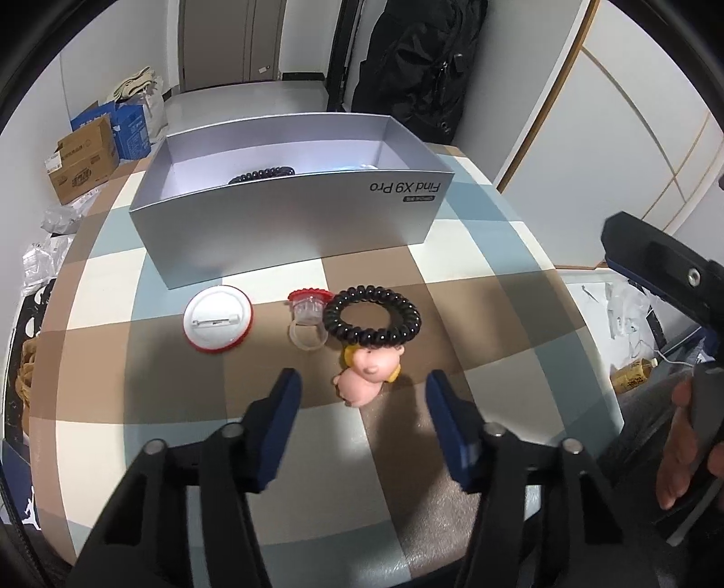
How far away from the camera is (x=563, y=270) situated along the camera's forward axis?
78.1 cm

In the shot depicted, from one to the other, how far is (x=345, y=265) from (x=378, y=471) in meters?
0.12

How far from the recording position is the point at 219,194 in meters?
0.11

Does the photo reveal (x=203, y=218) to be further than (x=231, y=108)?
No

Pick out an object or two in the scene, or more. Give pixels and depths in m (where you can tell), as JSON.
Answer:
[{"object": "black bead bracelet", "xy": [267, 174]}, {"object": "black coil bracelet", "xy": [372, 319]}, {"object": "silver box", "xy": [289, 226], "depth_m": 0.145}, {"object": "pink figure charm", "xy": [366, 377], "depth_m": 0.123}]

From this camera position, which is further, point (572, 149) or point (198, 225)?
point (572, 149)

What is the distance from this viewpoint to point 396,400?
5.32 inches

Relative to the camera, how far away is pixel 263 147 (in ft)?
0.59

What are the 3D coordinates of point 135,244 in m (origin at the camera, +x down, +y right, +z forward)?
(-0.049, -0.170, 0.155)

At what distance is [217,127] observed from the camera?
15.0 cm

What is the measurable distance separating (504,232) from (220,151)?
0.838 ft

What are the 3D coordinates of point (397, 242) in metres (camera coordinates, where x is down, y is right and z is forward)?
(-0.046, 0.025, 0.191)

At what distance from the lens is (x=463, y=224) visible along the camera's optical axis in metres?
0.23

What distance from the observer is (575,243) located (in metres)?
0.63

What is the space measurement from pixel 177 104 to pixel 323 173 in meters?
2.23

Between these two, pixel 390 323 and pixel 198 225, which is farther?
pixel 390 323

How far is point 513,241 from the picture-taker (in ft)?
0.75

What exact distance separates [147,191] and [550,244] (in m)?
0.81
